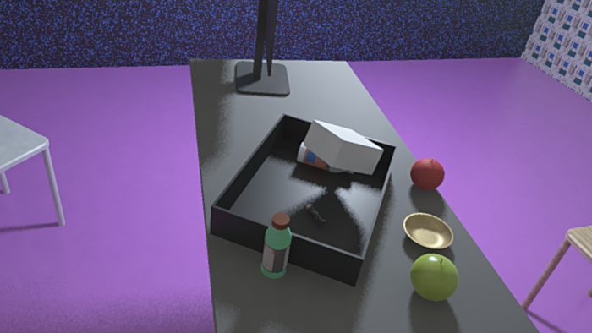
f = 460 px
<question>1400 millimeters: is the bottle seen at (x=276, y=247) farther than that from the camera? (Y/N)</question>
<answer>N.</answer>
<question>Say which is nearer to the lens: the box seen at (x=342, y=148) or pixel (x=4, y=308).</question>
<answer>box seen at (x=342, y=148)</answer>
<question>What is the Euclidean distance between the box seen at (x=342, y=148) and the monitor seen at (x=244, y=68)? Use millimeters. Number only.</question>
<answer>687</answer>
<question>What's the range from the camera to the monitor seen at (x=244, y=68)? Use millimeters. Number only.</question>
<answer>1518</answer>
<question>Say the depth of the bowl seen at (x=428, y=231). Use millimeters. Number only.</question>
<answer>1009</answer>
<question>Distance to pixel (x=279, y=135) exceeds distance to pixel (x=496, y=277) by how much? Use millimeters. Number only.</question>
<answer>266</answer>
